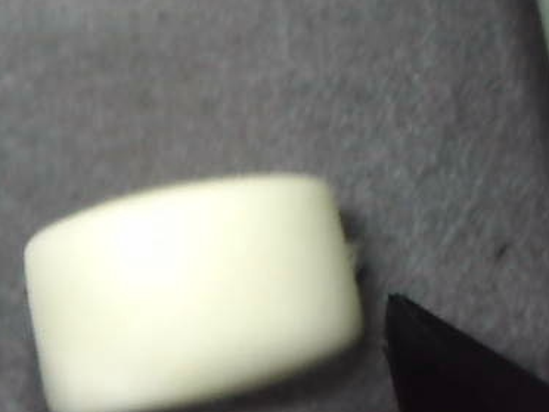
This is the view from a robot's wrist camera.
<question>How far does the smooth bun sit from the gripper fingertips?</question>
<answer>1.2 centimeters</answer>
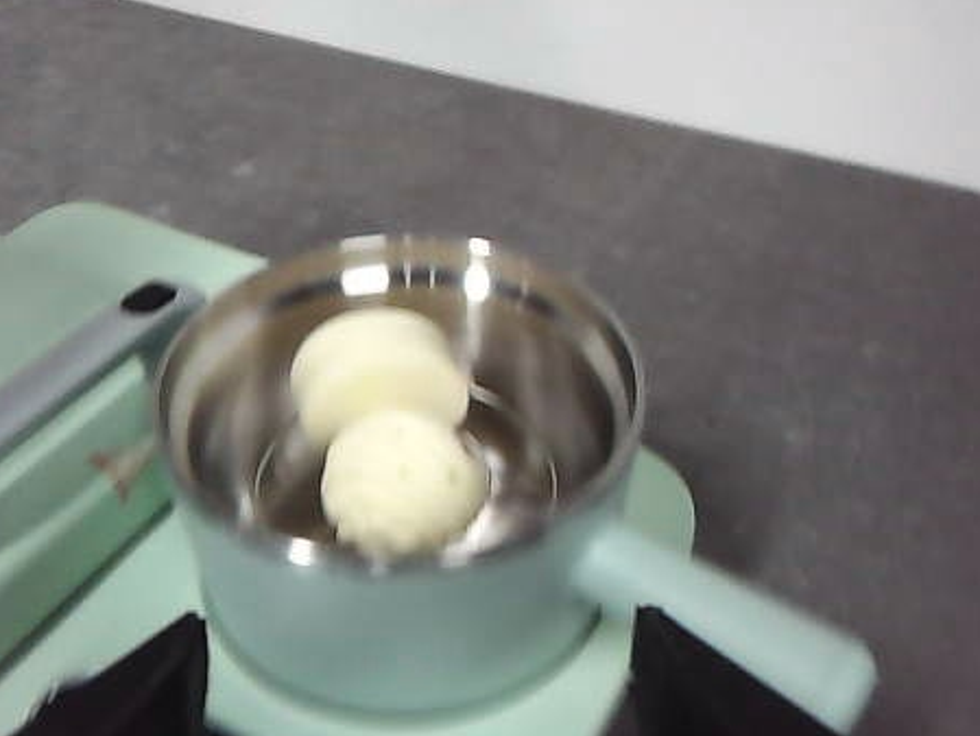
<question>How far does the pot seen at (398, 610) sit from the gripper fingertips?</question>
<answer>15.2 centimeters</answer>
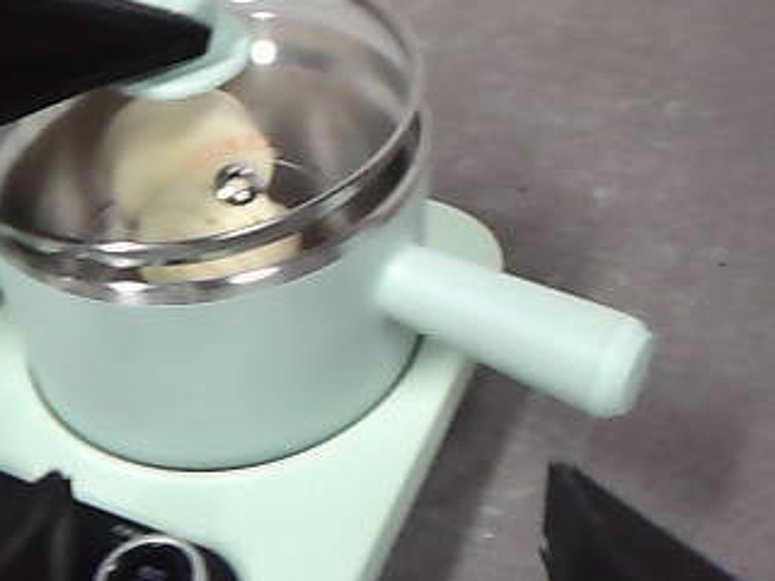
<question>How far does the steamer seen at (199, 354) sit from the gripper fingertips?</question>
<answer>21.1 centimeters</answer>
